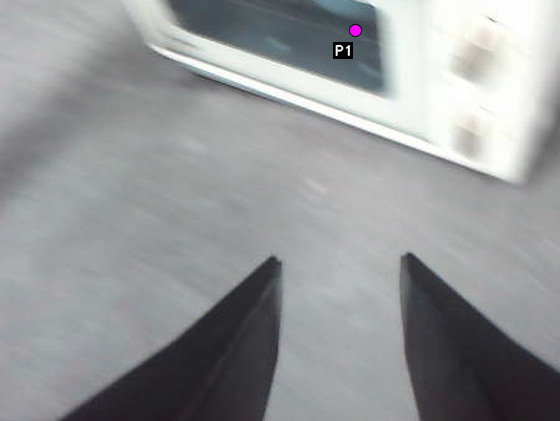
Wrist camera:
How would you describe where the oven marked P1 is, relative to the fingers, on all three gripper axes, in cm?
1.1 cm to the right, then 0.2 cm up, then 28.1 cm forward
